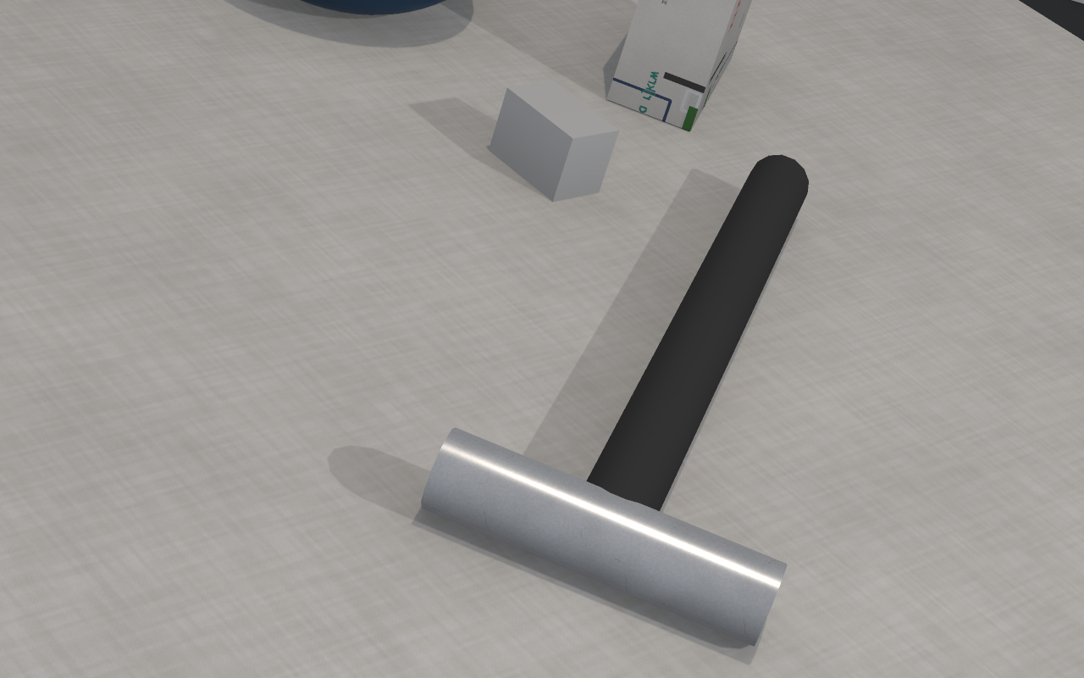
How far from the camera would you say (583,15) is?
1055 mm

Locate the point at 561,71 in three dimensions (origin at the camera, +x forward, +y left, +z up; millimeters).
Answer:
(998, -8, 117)

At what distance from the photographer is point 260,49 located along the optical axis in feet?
3.07

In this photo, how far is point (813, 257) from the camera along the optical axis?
0.92 metres

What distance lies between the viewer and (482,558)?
691 mm

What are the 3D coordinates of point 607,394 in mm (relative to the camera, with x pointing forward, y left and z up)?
(788, -23, -19)

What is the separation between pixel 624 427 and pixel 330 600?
126mm

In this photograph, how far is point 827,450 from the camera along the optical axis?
797mm

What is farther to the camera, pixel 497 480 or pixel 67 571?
pixel 497 480

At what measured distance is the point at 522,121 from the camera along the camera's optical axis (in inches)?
35.38

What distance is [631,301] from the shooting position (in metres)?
0.85

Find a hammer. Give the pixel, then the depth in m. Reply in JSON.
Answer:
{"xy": [647, 447], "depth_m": 0.720}

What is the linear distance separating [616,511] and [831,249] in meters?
0.27

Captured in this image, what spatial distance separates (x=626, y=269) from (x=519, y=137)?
7.7cm

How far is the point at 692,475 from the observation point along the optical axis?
76.0cm

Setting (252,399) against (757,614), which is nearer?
(757,614)

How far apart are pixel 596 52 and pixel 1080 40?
322 mm
